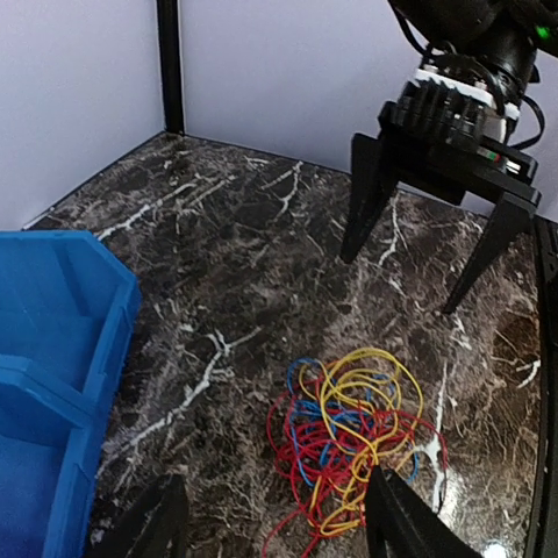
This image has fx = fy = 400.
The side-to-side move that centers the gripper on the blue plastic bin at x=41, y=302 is 0.25 m to the left.
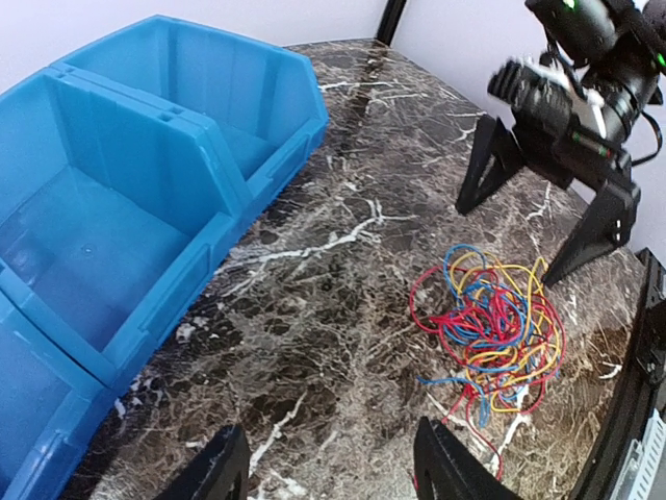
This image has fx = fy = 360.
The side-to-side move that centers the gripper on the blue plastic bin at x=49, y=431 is 0.15 m to the left.
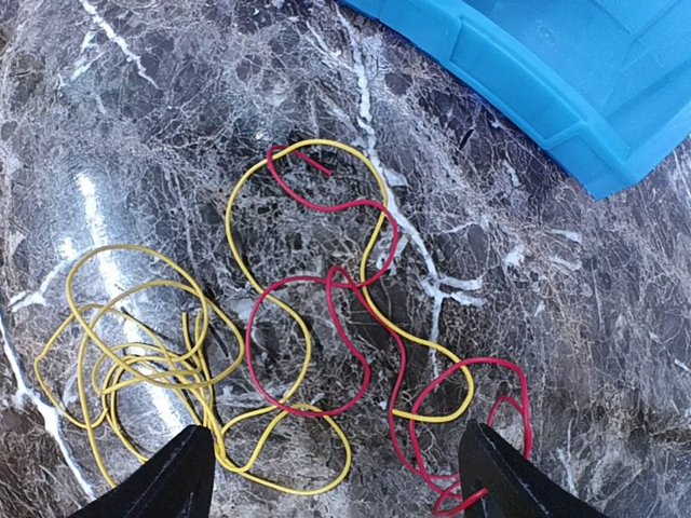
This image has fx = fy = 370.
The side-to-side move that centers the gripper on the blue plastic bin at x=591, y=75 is 0.18 m to the right.
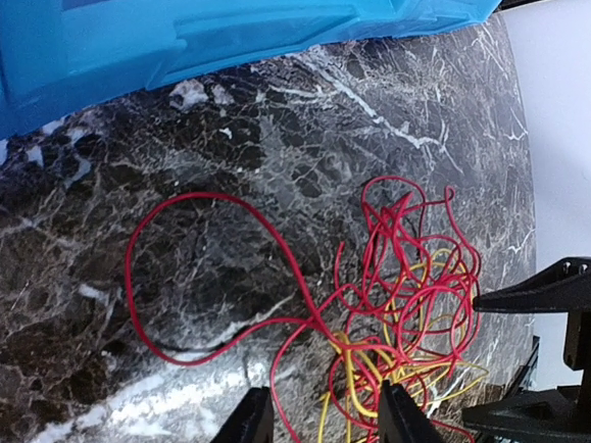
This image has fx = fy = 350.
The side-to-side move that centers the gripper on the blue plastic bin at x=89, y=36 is 0.05 m to the left.
